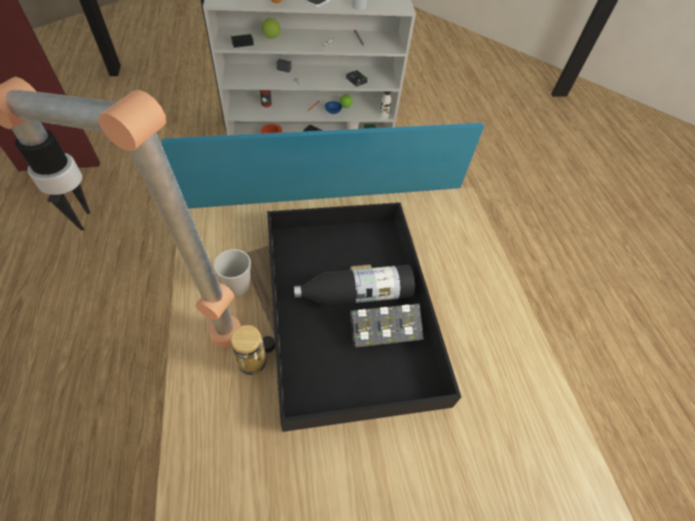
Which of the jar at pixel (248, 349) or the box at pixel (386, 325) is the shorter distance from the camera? the jar
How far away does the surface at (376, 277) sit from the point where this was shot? approx. 1.111 m
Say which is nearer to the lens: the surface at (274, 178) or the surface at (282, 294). the surface at (282, 294)
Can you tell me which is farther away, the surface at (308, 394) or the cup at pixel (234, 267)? the cup at pixel (234, 267)
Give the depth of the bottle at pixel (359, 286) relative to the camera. approx. 1.099 m
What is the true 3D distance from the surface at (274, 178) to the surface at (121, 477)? approx. 1.155 m
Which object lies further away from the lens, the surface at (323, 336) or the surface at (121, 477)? the surface at (121, 477)
